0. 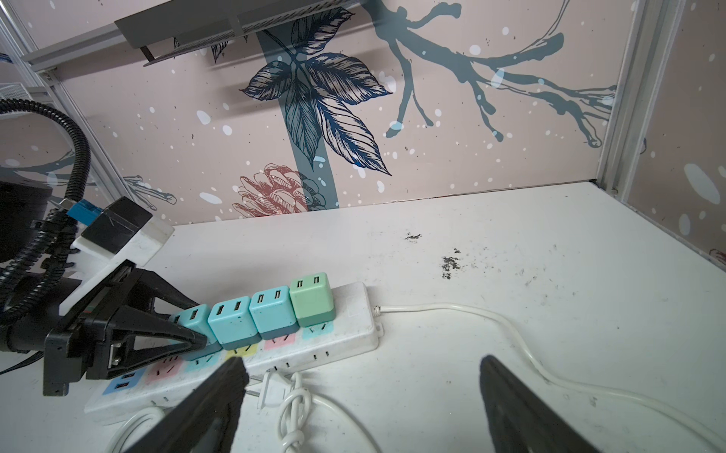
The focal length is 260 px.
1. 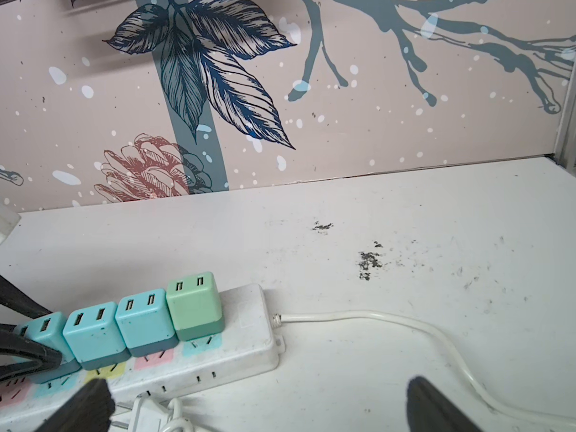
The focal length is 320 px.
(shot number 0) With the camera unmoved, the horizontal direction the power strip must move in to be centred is right.
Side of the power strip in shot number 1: left.
